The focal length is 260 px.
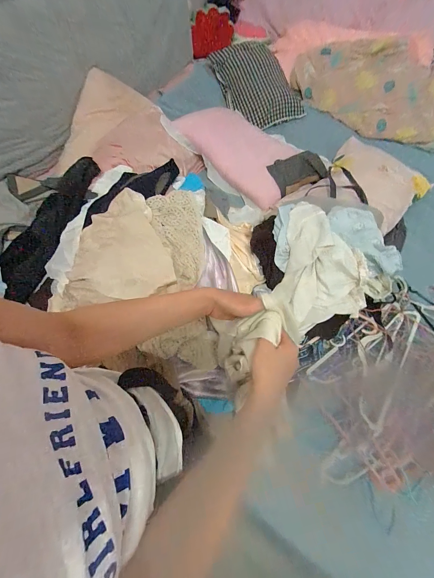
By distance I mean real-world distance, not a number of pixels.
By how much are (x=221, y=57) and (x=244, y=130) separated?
1.969 feet

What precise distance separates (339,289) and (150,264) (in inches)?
22.22

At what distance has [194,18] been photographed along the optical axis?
162.2cm

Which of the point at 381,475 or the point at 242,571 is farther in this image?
the point at 242,571

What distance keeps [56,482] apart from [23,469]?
0.028 m

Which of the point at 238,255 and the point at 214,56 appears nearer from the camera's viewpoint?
the point at 238,255

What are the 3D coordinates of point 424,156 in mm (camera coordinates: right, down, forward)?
(1071, -687, 1220)

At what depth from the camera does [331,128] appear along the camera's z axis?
136.8 centimetres

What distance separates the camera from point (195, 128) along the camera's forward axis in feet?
3.976

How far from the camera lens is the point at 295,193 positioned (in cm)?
102.4

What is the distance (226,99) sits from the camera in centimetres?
152.6

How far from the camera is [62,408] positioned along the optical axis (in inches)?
9.43

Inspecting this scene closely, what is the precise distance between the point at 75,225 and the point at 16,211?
33.2 centimetres

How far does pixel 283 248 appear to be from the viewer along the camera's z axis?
2.632 feet

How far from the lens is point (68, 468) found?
0.709 feet

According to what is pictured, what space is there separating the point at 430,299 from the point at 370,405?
1.594 feet

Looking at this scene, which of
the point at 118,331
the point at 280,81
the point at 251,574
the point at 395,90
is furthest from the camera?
the point at 280,81

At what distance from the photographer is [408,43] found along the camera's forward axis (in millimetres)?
1196

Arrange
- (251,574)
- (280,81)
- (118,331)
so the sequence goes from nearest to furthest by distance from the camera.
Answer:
(118,331) → (251,574) → (280,81)

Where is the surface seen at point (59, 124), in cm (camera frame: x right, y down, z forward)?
(-75.7, -80.0, 121.8)

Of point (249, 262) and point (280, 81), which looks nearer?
point (249, 262)

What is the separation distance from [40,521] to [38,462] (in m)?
0.034

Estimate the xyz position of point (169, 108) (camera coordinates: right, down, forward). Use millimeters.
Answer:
(-288, -1104, 1496)
